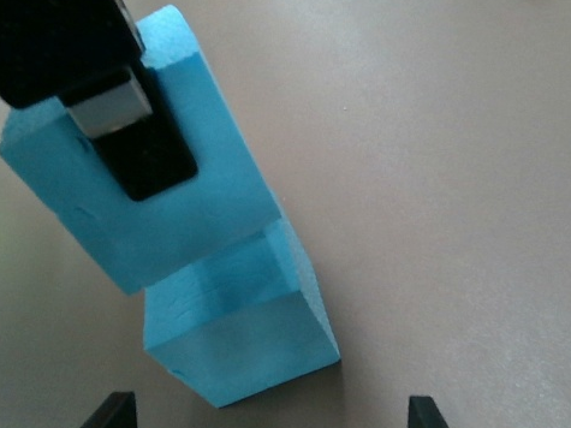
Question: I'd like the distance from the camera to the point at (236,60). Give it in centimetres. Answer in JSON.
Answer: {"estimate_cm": 43.8}

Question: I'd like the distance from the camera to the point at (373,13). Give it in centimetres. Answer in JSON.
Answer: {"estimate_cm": 41.1}

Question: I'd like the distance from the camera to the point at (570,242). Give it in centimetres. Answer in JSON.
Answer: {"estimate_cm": 20.7}

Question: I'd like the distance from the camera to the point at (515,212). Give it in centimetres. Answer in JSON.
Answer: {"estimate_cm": 22.8}

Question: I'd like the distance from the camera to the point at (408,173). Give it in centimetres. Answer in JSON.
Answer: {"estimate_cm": 27.0}

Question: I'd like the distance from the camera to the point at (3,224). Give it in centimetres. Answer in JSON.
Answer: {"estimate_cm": 38.5}

